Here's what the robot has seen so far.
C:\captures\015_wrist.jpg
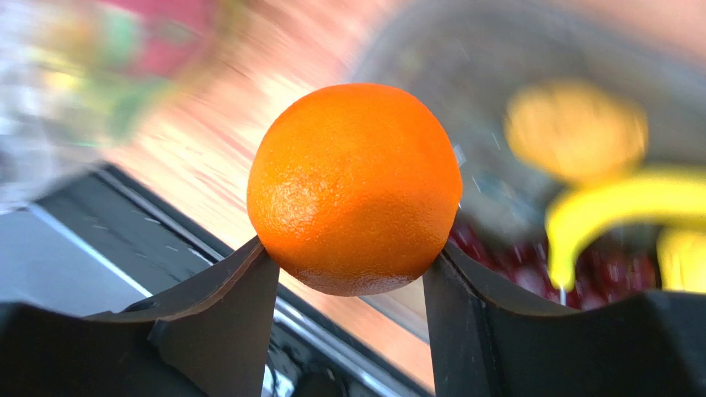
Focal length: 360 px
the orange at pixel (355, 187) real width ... 6.4 centimeters
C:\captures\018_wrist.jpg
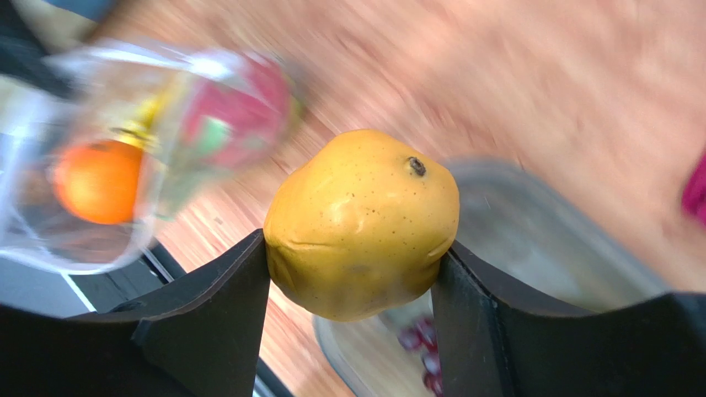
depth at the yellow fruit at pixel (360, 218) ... 10.4 centimeters
